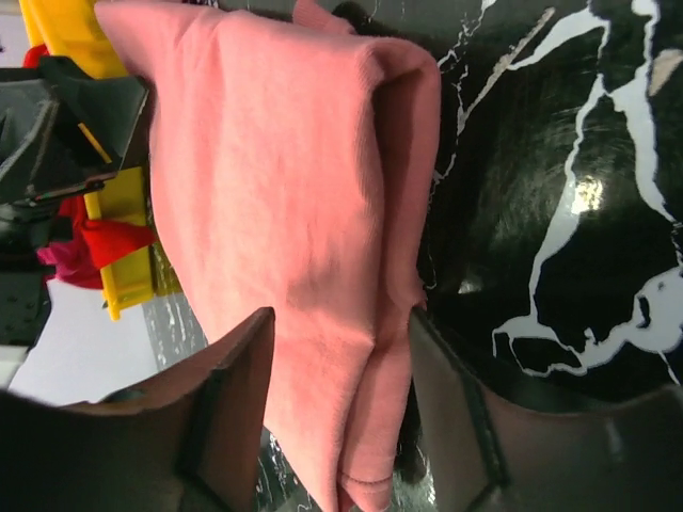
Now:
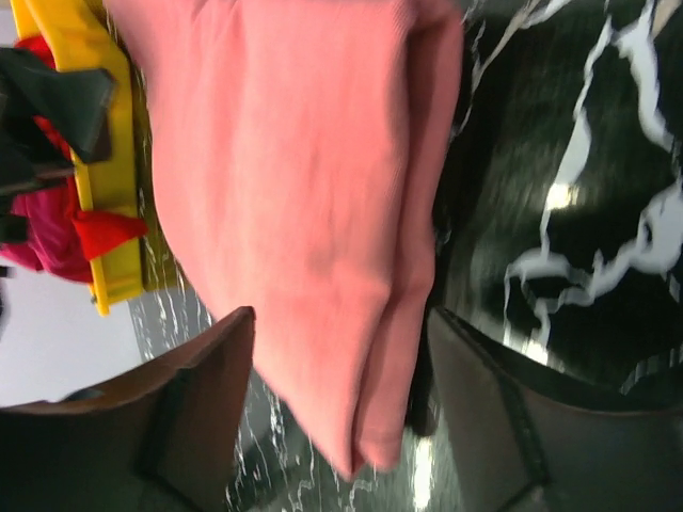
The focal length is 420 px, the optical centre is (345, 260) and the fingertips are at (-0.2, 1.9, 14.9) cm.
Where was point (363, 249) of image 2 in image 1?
[344, 298]
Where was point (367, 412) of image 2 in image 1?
[354, 456]
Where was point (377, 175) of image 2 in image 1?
[352, 230]
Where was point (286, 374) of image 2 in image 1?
[271, 412]
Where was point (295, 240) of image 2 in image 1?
[276, 282]
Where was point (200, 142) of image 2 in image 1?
[185, 169]
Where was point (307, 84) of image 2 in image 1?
[281, 128]
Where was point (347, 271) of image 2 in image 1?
[329, 318]
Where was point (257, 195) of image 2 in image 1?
[239, 232]
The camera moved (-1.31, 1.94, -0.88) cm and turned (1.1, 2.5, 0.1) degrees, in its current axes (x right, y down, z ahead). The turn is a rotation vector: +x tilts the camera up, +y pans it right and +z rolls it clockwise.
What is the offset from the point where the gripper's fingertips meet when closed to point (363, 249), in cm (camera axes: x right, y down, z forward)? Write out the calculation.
Match in image 1: (344, 298)
Lens distortion: small
With the camera's turn undone = (344, 298) rotated by (-1.1, -2.5, -0.1) degrees = (326, 306)
Shift in y = 306 − 249 = 57 px
Pixels from centre = 306 − 260 = 46 px
Depth = (focal length × move down − pixels from centre × move ahead) / shift = (420 × 1.94 − 46 × (-0.88)) / 57 = (814.8 − (-40.48)) / 57 = 855.28 / 57 = 15.0 cm
Right of the camera = (x − centre x) × depth / focal length = (363 − 345) × 15.0 / 420 = 0.6 cm
Down from the camera = (y − centre y) × depth / focal length = (249 − 260) × 15.0 / 420 = -0.4 cm
From the fingertips = (right, down, depth) − fingertips = (0.6, -0.4, 15.0) − (-0.2, 1.9, 14.9) = (0.8, -2.3, 0.1) cm
Between the fingers? no
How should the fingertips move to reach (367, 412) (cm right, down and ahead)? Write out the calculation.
Match in image 1: (354, 456)
Lens distortion: small
With the camera's turn undone = (354, 456) rotated by (-1.1, -2.5, -0.1) degrees = (336, 466)
Shift in y = 466 − 412 = 54 px
Pixels from centre = 466 − 260 = 206 px
Depth = (focal length × move down − pixels from centre × move ahead) / shift = (420 × 1.94 − 206 × (-0.88)) / 54 = (814.8 − (-181.28)) / 54 = 996.08 / 54 = 18.4 cm
Right of the camera = (x − centre x) × depth / focal length = (367 − 345) × 18.4 / 420 = 1.0 cm
Down from the camera = (y − centre y) × depth / focal length = (412 − 260) × 18.4 / 420 = 6.7 cm
From the fingertips = (right, down, depth) − fingertips = (1.0, 6.7, 18.4) − (-0.2, 1.9, 14.9) = (1.2, 4.8, 3.5) cm
Between the fingers? no
